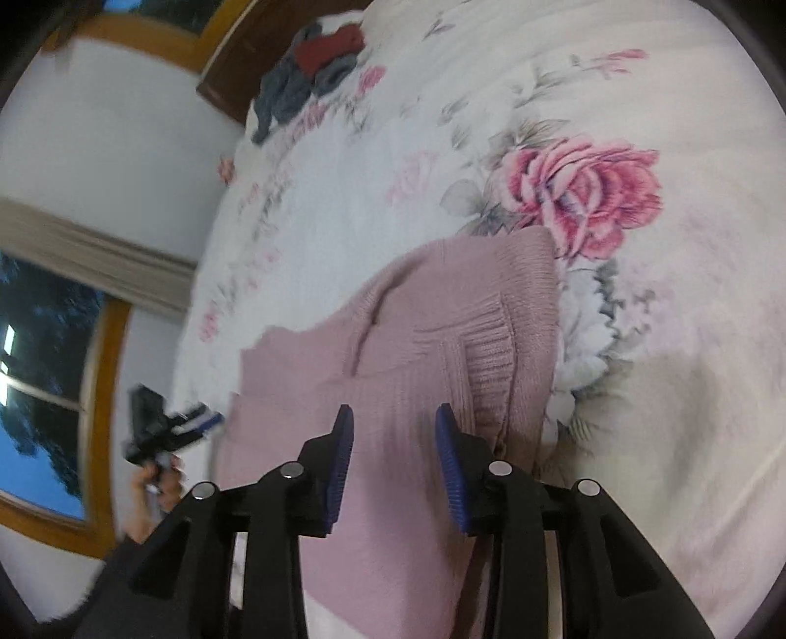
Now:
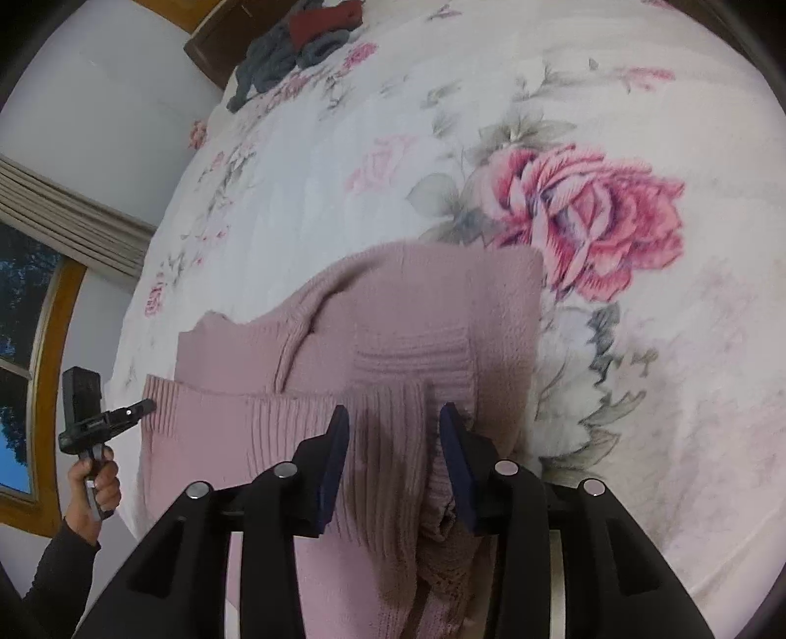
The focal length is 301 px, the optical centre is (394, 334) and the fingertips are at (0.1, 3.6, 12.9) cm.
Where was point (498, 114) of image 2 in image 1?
[503, 122]
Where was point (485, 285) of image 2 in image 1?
[509, 261]
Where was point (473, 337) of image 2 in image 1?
[505, 300]
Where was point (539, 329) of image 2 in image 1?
[558, 290]
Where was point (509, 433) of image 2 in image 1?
[543, 376]
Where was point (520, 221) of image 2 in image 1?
[532, 209]
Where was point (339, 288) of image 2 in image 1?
[394, 284]
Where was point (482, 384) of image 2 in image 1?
[517, 336]
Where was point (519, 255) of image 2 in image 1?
[533, 233]
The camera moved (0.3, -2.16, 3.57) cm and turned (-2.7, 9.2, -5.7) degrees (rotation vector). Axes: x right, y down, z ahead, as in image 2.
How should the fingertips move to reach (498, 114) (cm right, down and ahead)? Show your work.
In image 1: (503, 122)
Lens distortion: too large to triangulate
Estimated depth: about 16.9 cm
Right of the camera: about 7.7 cm
Down from the camera: about -16.3 cm
Offset = (right, down, depth) - fingertips = (7.7, -16.3, 16.9) - (0.1, 3.6, 12.9) = (7.6, -19.9, 4.0) cm
Between the fingers? no
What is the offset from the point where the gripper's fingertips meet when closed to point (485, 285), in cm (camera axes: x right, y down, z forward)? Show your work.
In image 1: (509, 261)
Lens distortion: too large to triangulate
Estimated depth: about 13.7 cm
Right of the camera: about 4.3 cm
Down from the camera: about -2.3 cm
Offset = (right, down, depth) - fingertips = (4.3, -2.3, 13.7) - (0.1, 3.6, 12.9) = (4.2, -5.9, 0.8) cm
Between the fingers? no
